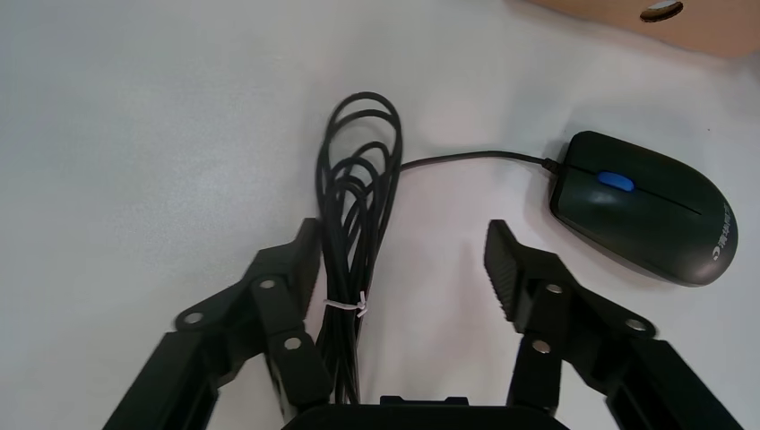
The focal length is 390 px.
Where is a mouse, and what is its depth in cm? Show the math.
Location: (645, 205)
Opposite edges: (615, 253), (664, 155)
Apparent size = √((664 - 615)² + (253 - 155)²) = 110 px
True size ≈ 5.7 cm
Distance from the camera = focal length · true size / apparent size = 390 · 5.7 / 110 = 20.2 cm
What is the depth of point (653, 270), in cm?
19.9
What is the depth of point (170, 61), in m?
0.179
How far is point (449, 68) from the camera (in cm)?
20.4
